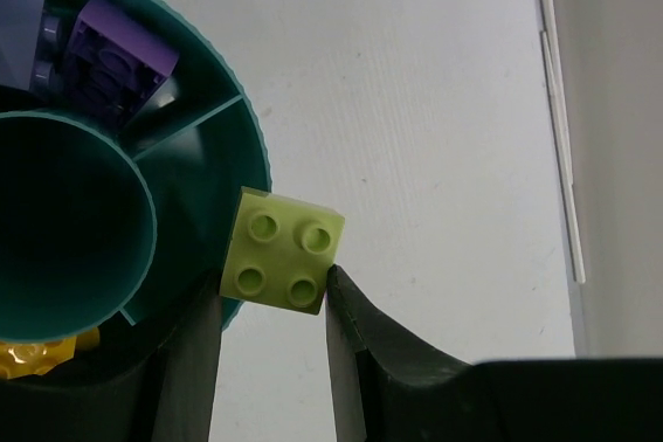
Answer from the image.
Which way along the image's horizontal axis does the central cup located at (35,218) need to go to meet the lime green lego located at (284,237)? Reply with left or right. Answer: right
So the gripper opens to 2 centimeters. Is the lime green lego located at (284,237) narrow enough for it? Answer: no
